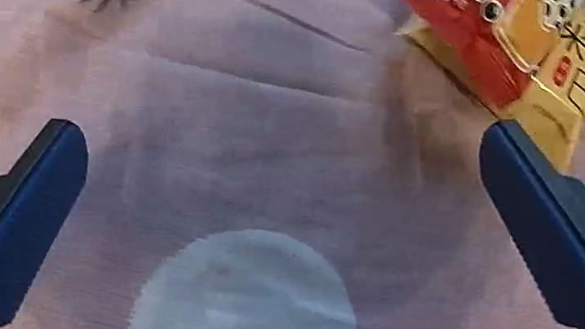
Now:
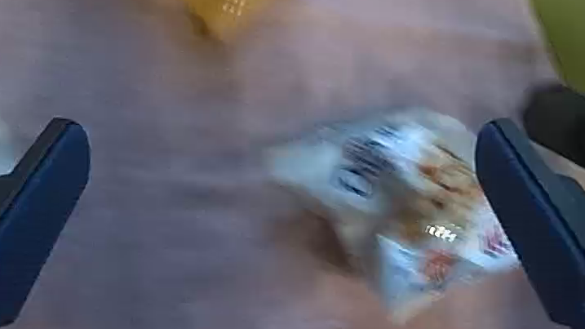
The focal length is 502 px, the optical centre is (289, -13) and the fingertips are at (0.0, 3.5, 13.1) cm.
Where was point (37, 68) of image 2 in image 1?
[369, 215]
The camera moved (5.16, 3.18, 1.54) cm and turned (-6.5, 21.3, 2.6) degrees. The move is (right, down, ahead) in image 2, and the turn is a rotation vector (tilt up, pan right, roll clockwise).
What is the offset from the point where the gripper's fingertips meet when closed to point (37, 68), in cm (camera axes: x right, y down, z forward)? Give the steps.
In image 1: (369, 215)
Lens distortion: too large to triangulate
Depth by eye ~ 14.4 cm
Right of the camera ~ -8.0 cm
Down from the camera ~ 2.6 cm
From the fingertips = (right, down, depth) - fingertips = (-8.0, 2.6, 14.4) - (0.0, 3.5, 13.1) = (-8.0, -0.9, 1.3) cm
Between the fingers? no
